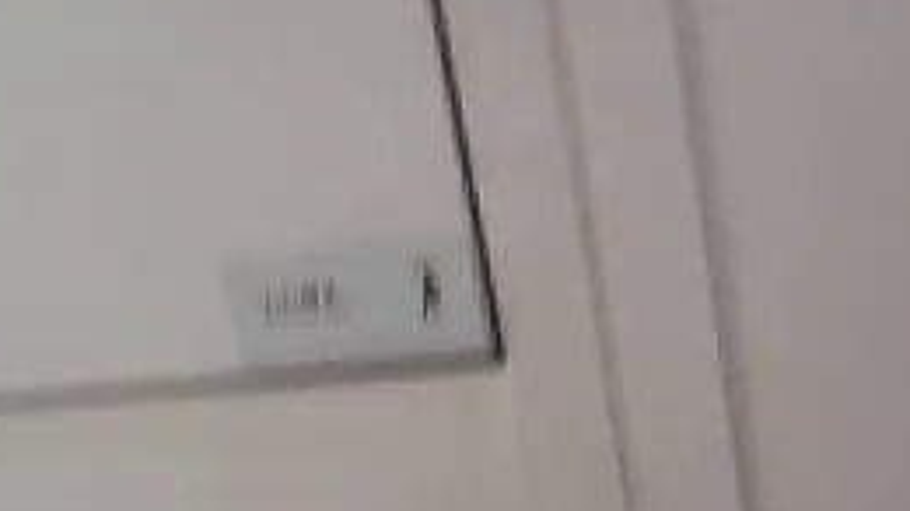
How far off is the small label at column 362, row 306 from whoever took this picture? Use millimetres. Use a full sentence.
In this image, the depth of the small label at column 362, row 306 is roughly 848 mm.
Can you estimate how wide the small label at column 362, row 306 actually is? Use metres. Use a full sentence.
Edge to edge, the small label at column 362, row 306 spans 0.059 m.
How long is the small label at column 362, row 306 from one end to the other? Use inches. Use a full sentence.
The object referred to as the small label at column 362, row 306 is roughly 5.1 in long.
